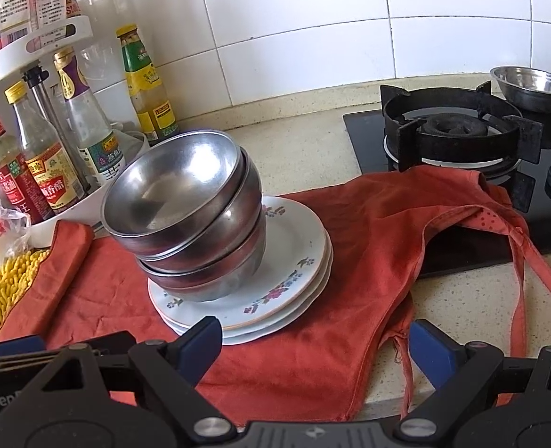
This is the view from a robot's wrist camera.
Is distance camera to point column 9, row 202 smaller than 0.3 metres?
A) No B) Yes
A
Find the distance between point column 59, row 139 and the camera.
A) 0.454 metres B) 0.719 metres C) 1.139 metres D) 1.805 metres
A
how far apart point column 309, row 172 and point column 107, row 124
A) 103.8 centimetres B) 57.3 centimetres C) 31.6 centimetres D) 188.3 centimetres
C
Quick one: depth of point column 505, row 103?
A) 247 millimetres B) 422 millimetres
B
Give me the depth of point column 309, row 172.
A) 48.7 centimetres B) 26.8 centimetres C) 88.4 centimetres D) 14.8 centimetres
A
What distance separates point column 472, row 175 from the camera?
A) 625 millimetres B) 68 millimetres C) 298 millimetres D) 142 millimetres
C
